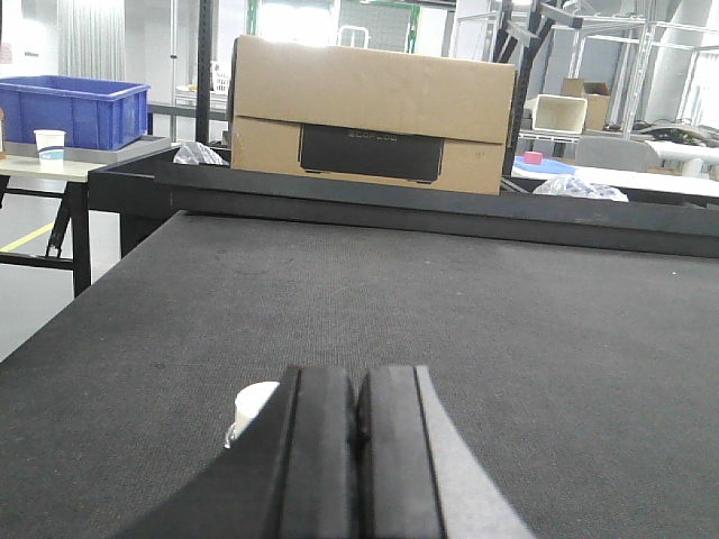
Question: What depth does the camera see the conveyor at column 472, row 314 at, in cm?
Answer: 59.3 cm

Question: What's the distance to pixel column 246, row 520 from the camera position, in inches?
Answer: 2.6 in

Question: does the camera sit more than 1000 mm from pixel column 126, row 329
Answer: no

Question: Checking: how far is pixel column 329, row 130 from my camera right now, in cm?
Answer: 89.6 cm

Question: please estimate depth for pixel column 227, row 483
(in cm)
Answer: 7.4 cm

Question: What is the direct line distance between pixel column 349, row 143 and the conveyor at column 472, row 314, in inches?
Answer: 16.2 in

